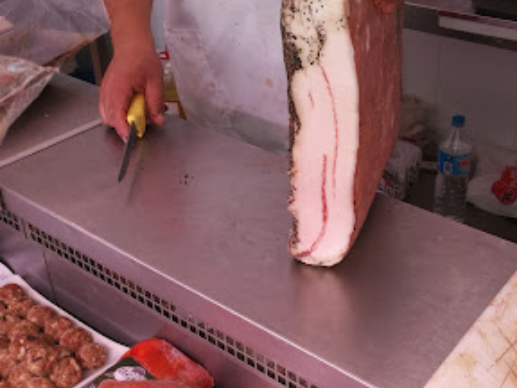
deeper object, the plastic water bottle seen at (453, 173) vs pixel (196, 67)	The plastic water bottle seen at (453, 173)
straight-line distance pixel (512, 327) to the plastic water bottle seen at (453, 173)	1222mm
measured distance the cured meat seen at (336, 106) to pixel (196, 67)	614mm
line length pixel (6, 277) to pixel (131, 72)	286mm
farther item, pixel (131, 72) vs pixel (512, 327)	Pixel (131, 72)
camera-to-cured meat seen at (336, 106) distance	875mm
